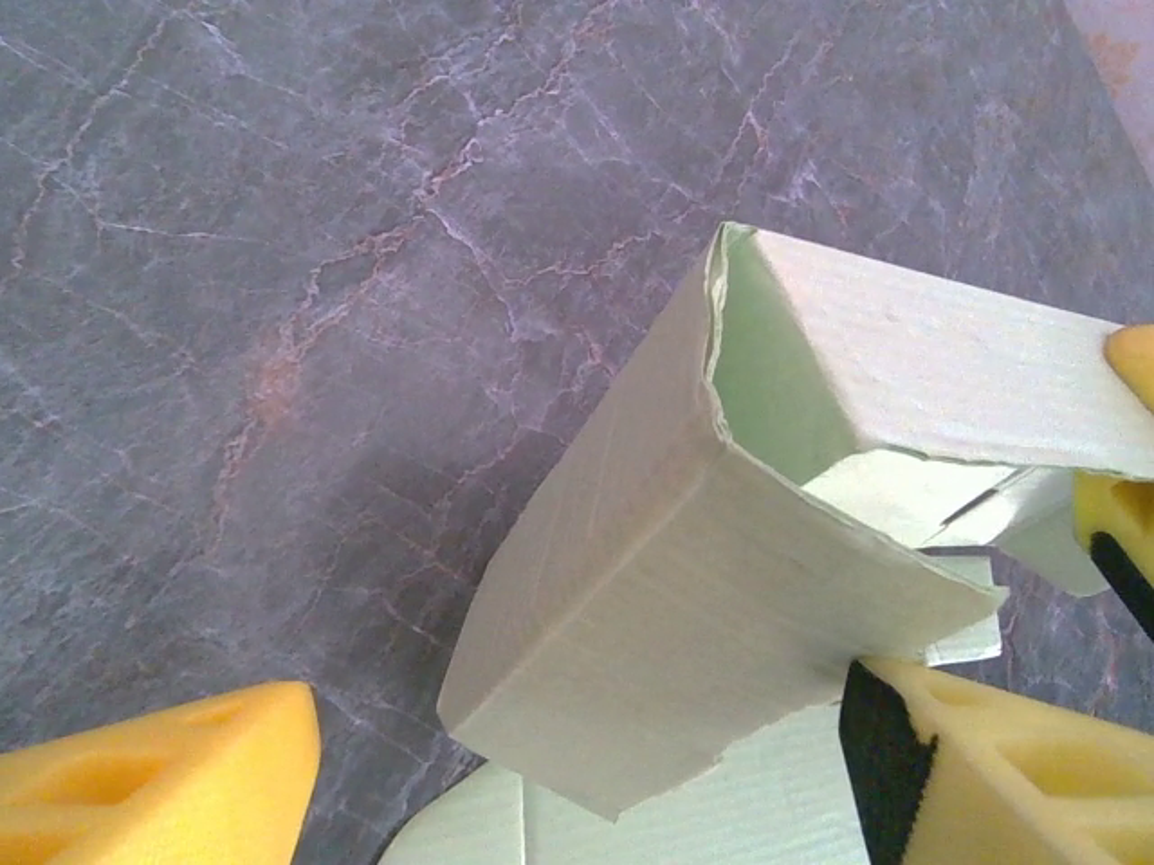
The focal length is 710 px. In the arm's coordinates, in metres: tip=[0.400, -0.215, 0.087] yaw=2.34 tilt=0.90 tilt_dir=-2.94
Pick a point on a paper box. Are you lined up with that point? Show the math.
Paper box: pixel (819, 415)
Spot straight below the gripper: (516, 688)
Offset right in the image ≈ 0.016 m
Offset up in the image ≈ 0.033 m
Image right, in the arm's axes = (cos(yaw), sin(yaw)) = (cos(2.34), sin(2.34)) = (-0.696, 0.718)
Image up, in the arm's axes = (-sin(yaw), cos(yaw)) = (-0.718, -0.696)
Move = offset right × image right + offset up × image up = 0.016 × (-0.696, 0.718) + 0.033 × (-0.718, -0.696) = (-0.035, -0.011) m
New position = tip + move = (0.400, -0.215) + (-0.035, -0.011) = (0.365, -0.226) m
Length of the move = √((-0.035)² + (-0.011)²) = 0.037 m
Lined up (within 0.02 m)? 0.037 ≥ 0.02, so no
